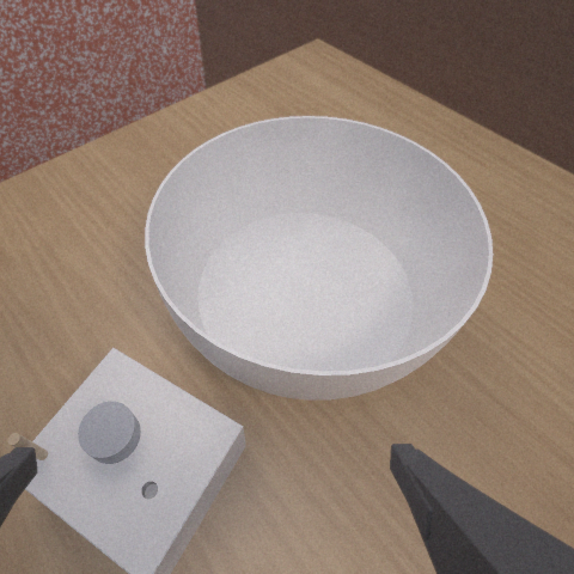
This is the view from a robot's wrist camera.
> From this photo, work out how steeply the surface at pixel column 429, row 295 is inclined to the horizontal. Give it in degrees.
65
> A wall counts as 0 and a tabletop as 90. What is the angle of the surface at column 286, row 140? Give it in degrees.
3
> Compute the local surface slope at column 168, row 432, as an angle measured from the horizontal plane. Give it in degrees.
0
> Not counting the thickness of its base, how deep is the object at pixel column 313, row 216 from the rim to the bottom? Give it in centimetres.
6
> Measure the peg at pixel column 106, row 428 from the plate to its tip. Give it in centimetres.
1
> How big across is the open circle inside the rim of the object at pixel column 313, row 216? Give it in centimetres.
16
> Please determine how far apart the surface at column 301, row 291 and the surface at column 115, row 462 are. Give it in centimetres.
14
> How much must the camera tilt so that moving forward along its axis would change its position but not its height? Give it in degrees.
55
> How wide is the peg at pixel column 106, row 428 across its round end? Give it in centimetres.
2
